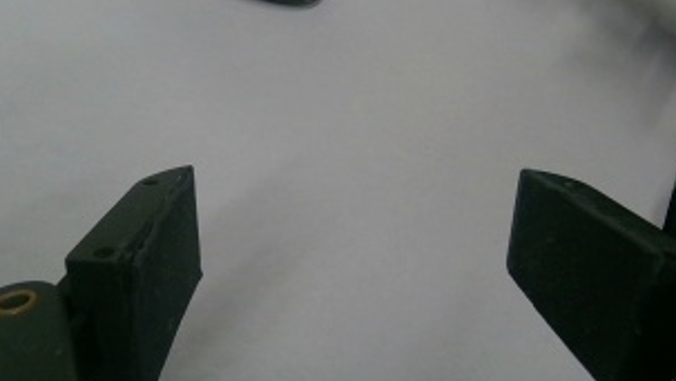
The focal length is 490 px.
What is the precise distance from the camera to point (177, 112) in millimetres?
170

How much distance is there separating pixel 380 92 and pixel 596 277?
0.495 feet

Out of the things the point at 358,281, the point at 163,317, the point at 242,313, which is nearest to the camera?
the point at 163,317

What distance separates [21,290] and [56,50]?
0.414 feet

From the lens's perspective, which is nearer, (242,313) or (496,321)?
(242,313)

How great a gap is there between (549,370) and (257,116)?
0.470 feet

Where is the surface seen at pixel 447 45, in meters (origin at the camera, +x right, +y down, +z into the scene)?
(0.057, -0.076, 0.259)

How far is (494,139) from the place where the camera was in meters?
0.236

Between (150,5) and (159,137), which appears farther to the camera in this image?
(150,5)

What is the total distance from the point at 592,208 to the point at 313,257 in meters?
0.096

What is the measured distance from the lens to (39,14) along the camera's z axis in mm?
166

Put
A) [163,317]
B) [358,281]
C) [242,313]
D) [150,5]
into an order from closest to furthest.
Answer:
[163,317], [242,313], [358,281], [150,5]

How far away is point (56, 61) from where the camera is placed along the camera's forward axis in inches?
6.28

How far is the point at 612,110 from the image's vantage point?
0.962 feet

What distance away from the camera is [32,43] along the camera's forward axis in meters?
0.159

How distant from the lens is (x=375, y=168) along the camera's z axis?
19.6 centimetres

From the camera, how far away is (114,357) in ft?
0.223

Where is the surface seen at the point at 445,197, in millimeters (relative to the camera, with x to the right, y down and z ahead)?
(44, 3, 203)

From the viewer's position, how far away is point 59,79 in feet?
0.514

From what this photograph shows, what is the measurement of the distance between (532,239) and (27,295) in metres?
0.089

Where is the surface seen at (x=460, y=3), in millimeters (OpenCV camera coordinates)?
(71, -109, 287)

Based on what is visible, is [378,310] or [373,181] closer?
[378,310]
